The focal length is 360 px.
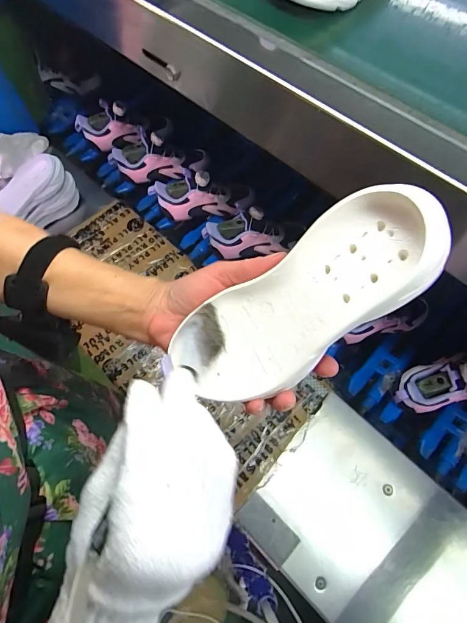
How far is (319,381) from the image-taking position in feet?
1.918

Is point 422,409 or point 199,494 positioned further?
point 422,409

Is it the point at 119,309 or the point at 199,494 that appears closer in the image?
the point at 199,494

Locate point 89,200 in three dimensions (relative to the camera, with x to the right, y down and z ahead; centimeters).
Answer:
(-29.6, -22.7, 74.8)

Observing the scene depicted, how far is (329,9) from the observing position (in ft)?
1.150

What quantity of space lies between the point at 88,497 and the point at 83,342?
0.446m

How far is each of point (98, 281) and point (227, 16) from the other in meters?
0.287

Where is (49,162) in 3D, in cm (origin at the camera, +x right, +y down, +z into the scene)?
(-33.5, -27.1, 66.1)

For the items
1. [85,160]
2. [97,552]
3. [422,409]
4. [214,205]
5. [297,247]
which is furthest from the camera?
[85,160]

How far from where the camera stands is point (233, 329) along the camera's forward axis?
0.281 m

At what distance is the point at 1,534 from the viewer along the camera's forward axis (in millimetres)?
193

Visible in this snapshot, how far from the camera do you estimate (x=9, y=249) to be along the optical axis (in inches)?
11.87

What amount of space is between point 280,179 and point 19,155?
22.39 inches

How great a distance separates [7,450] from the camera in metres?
0.198

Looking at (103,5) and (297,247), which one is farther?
(103,5)

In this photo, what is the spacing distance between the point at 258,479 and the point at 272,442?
55 millimetres

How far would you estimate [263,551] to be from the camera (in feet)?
1.596

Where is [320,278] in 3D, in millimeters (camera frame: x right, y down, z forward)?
(58, -22, 244)

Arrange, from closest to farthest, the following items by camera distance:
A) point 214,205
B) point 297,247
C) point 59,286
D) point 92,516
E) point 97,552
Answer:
point 97,552 → point 92,516 → point 297,247 → point 59,286 → point 214,205

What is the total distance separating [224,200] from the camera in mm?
734

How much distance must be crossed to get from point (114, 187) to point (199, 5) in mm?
505

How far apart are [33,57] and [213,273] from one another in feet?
2.896

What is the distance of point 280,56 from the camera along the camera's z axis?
0.330m
